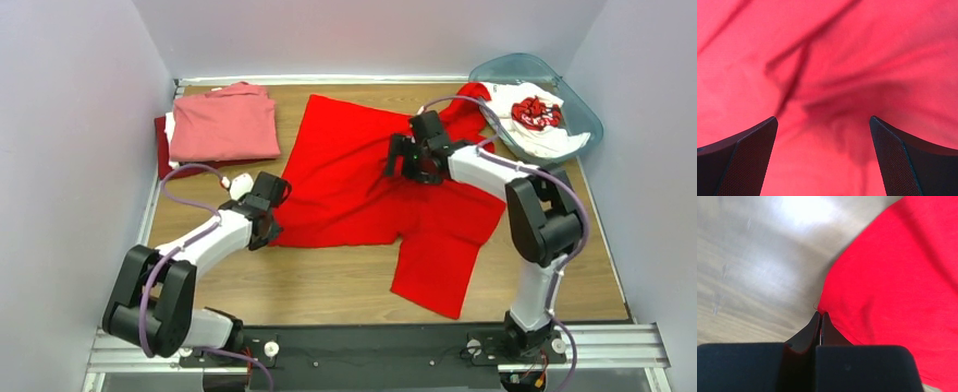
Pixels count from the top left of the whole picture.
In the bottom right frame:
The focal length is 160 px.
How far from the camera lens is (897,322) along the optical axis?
17.4 cm

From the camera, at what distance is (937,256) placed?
0.14 m

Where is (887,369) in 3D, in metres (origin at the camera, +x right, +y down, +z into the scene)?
(0.011, 0.014, 0.030)

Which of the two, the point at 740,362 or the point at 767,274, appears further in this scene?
the point at 767,274

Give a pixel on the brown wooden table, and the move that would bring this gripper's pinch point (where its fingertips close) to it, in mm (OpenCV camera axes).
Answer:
(746, 269), offset (-70, -43, -1)

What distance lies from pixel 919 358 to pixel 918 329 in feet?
0.15

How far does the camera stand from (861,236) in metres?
0.14

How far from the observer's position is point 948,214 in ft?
0.42

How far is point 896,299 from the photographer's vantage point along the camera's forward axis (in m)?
0.16

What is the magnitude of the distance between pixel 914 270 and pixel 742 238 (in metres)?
0.16

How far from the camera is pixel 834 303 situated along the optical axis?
0.529 ft

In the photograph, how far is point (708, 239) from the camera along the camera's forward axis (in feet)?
0.45

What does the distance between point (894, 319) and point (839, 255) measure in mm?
91

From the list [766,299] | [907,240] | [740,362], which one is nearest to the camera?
[740,362]

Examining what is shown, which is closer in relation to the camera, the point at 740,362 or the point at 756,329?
the point at 740,362

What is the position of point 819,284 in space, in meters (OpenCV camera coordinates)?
(-0.008, -0.011, 0.158)

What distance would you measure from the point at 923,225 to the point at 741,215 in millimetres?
153

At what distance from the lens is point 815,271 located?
0.504ft
